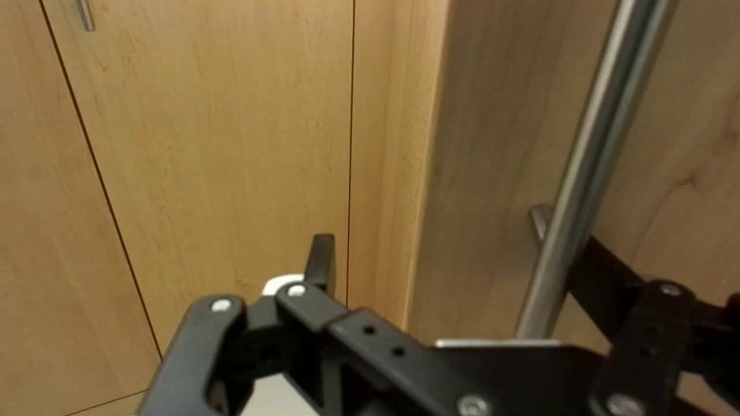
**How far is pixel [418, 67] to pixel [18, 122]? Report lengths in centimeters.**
56.8 centimetres

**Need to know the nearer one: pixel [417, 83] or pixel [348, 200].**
pixel [417, 83]

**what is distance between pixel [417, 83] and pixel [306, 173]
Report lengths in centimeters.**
26.1 centimetres

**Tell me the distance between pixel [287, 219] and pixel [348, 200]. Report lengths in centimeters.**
12.9 centimetres

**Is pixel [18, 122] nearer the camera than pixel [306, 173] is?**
yes

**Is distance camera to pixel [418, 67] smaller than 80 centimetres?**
yes

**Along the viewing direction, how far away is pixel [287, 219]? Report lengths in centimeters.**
82.7 centimetres

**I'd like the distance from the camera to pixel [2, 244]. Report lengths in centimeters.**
63.6 centimetres

